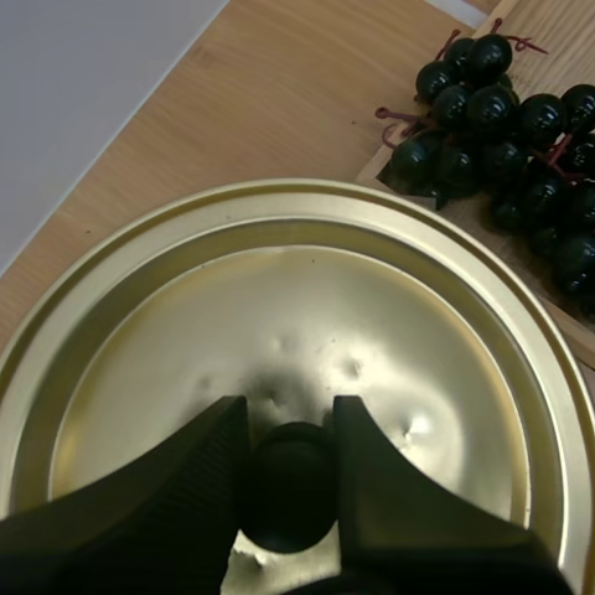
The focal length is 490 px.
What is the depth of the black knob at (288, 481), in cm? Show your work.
Physical size ≈ 3.1 cm
Endpoints: (288, 423), (288, 553)
Size in pixels = 553 - 423 = 130 px
Depth = focal length × physical size / size in pixels = 490 × 3.1 / 130 = 11.7 cm
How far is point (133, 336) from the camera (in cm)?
14.3
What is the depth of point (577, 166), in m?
0.216
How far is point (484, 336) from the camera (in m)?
0.142
